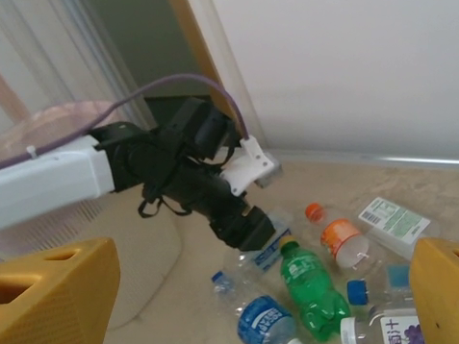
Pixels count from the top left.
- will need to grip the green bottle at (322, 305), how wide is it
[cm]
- Around 5.8 centimetres
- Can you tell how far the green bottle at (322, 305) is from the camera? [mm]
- Around 476 millimetres
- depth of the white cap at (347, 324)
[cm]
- Around 44.6 centimetres
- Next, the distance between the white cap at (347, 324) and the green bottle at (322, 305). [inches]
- Around 1.6 inches
